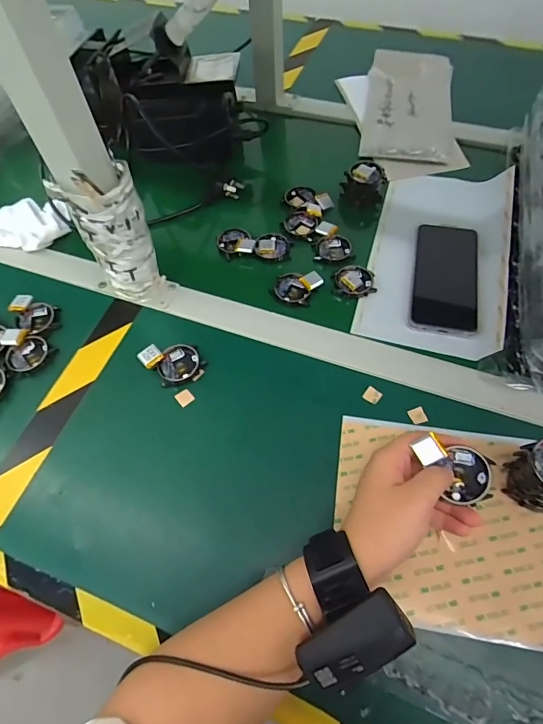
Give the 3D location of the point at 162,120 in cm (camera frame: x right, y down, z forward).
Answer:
(-15.9, -35.2, 61.0)

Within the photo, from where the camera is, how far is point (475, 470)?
0.333 meters

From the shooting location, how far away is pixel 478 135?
621mm

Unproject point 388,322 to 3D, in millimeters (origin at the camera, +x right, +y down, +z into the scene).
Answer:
(134, -46, 482)

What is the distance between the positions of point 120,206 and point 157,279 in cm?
11.9

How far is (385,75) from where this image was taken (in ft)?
2.363

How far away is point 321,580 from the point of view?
0.931ft

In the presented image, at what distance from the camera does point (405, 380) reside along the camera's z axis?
43.5 cm

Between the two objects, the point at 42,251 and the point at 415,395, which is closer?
the point at 415,395

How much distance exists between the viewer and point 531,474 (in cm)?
34.3

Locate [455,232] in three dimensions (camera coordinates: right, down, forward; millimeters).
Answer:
(231, -162, 525)

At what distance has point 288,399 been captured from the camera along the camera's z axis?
0.481 metres

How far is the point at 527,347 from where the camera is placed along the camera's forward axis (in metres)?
0.399

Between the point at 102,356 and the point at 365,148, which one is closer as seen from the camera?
the point at 102,356

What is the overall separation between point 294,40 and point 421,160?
1.491ft

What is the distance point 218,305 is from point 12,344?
23.1 cm

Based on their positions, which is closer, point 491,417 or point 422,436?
point 422,436

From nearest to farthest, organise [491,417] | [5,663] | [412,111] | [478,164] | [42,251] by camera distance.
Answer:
[491,417], [42,251], [478,164], [412,111], [5,663]

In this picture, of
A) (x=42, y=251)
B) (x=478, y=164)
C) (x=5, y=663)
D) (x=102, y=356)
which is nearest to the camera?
(x=102, y=356)

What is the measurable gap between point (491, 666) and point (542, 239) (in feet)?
1.302

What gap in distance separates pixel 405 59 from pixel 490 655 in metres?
0.879

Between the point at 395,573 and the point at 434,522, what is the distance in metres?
0.056

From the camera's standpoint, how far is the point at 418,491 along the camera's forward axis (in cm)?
29.5
